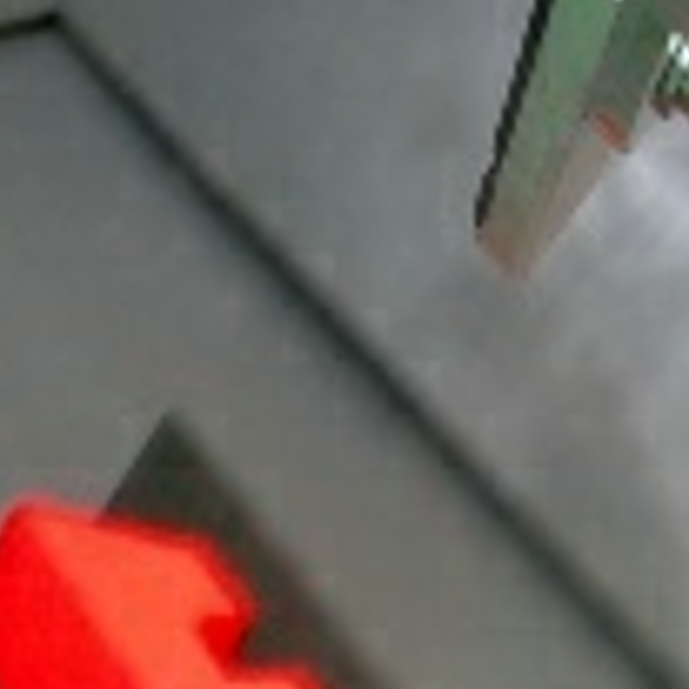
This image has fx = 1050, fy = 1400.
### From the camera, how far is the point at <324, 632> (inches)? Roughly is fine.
The point at <324, 632> sits about 12 inches away.

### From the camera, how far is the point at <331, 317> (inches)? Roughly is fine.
The point at <331, 317> sits about 18 inches away.

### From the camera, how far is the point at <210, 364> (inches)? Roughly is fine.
The point at <210, 364> sits about 16 inches away.

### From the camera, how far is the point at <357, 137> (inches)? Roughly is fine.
The point at <357, 137> sits about 18 inches away.

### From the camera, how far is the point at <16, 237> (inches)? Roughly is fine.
The point at <16, 237> sits about 16 inches away.

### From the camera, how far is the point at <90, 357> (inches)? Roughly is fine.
The point at <90, 357> sits about 15 inches away.

